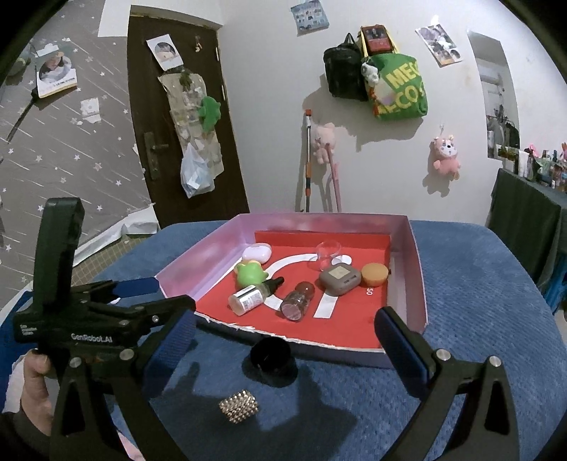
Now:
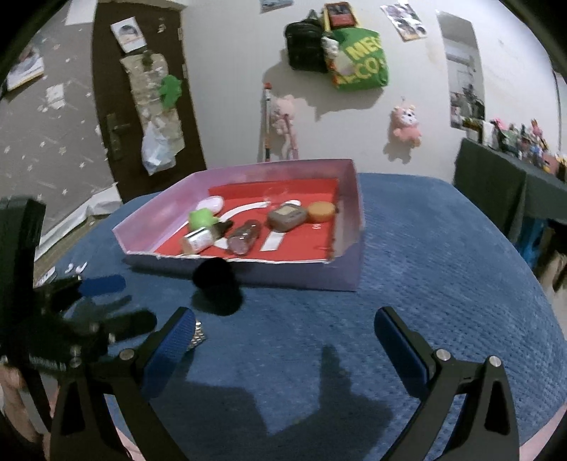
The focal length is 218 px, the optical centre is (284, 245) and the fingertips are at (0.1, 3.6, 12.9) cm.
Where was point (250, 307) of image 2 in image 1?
[304, 383]
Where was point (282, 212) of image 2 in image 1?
[336, 274]
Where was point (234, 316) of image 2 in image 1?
[288, 390]
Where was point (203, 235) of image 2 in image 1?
[253, 295]
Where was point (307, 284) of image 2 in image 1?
[360, 362]
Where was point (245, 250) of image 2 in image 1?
[299, 317]
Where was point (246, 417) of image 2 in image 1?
out of view
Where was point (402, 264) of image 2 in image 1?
[449, 339]
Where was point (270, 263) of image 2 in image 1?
[331, 348]
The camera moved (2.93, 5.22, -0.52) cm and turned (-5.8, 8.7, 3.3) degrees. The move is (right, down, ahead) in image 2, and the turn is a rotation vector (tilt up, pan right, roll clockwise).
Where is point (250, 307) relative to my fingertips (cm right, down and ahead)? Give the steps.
In image 1: (304, 383)
Lens distortion: too large to triangulate
Depth ≈ 19.3 cm
Right of the camera ≈ -3.2 cm
Down from the camera ≈ 5.7 cm
Offset = (right, down, depth) − fingertips = (-3.2, 5.7, 19.3) − (0.1, 3.6, 12.9) = (-3.3, 2.1, 6.4) cm
Between the fingers? no
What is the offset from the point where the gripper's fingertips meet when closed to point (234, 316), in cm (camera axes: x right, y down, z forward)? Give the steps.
In image 1: (288, 390)
Lens distortion: too large to triangulate
Depth ≈ 18.6 cm
Right of the camera ≈ -4.5 cm
Down from the camera ≈ 6.4 cm
Offset = (right, down, depth) − fingertips = (-4.5, 6.4, 18.6) − (0.1, 3.6, 12.9) = (-4.6, 2.8, 5.7) cm
Between the fingers? no
